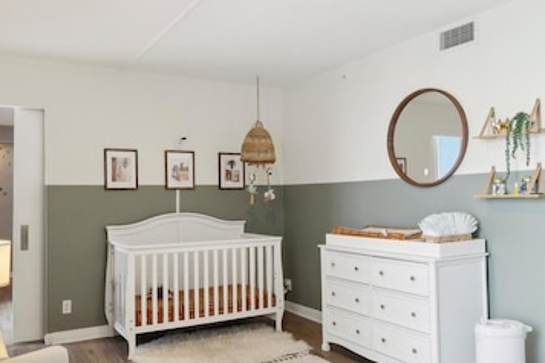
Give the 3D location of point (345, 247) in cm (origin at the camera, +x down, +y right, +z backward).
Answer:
(50, 55, -362)

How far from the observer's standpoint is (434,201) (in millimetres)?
3559

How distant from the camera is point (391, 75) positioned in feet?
12.9

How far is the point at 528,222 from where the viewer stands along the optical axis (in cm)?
292

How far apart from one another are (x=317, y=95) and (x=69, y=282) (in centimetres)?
289

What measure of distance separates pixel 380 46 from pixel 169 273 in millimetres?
2650

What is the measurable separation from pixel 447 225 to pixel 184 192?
253 cm

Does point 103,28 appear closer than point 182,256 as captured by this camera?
Yes

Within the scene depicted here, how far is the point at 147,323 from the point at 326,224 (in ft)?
6.28

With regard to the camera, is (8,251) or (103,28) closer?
(8,251)

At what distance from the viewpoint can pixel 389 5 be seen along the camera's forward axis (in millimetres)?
3091

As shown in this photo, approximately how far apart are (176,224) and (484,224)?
106 inches

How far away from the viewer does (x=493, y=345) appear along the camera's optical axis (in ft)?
8.57

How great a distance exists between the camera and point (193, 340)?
397cm

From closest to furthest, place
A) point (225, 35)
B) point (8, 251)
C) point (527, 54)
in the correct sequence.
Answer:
point (8, 251) → point (527, 54) → point (225, 35)

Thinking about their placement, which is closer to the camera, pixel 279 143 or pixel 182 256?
pixel 182 256

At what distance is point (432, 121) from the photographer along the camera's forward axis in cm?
357

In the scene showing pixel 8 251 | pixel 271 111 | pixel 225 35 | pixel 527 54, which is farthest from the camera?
pixel 271 111

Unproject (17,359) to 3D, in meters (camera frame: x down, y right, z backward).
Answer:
(0.69, -0.98, -1.80)

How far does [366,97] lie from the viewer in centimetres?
418

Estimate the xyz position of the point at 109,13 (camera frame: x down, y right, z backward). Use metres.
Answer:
(-1.09, -1.06, -3.11)

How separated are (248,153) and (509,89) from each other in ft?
7.32

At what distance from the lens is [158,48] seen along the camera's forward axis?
3847 mm
